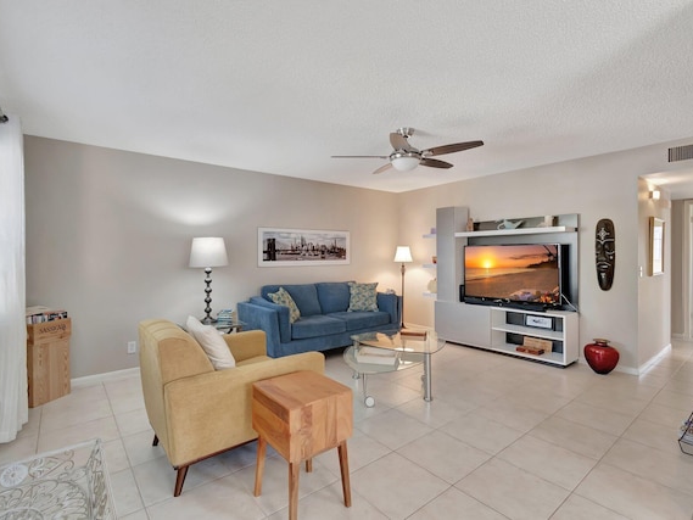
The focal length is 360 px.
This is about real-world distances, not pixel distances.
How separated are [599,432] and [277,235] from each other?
4.08 meters

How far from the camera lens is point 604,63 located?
213 centimetres

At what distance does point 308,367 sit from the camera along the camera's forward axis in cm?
234

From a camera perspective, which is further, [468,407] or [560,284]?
[560,284]

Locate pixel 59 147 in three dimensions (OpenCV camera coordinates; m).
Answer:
(-2.82, -1.10, 3.68)

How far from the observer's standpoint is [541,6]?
1664 mm

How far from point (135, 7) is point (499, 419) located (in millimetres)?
3460

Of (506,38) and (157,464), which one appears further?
(157,464)

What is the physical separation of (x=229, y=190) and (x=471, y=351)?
382 cm

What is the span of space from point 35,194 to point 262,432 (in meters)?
3.37

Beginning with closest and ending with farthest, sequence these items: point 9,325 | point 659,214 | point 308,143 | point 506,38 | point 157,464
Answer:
point 506,38
point 157,464
point 9,325
point 308,143
point 659,214

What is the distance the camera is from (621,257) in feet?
12.8

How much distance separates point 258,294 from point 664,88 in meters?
4.51

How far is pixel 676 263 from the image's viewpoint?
525cm

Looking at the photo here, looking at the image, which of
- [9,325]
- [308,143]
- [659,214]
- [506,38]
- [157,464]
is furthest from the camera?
[659,214]

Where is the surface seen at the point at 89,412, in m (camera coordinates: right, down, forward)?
(-2.15, 1.28, 3.13)

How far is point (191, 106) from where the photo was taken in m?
2.84

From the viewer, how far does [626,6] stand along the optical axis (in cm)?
164

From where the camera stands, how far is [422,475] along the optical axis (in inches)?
83.8

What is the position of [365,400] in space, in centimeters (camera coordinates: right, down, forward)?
(17, 120, 311)

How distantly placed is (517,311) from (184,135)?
4.19 m

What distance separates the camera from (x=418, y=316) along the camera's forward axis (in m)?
6.23

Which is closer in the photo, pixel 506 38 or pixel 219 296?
pixel 506 38
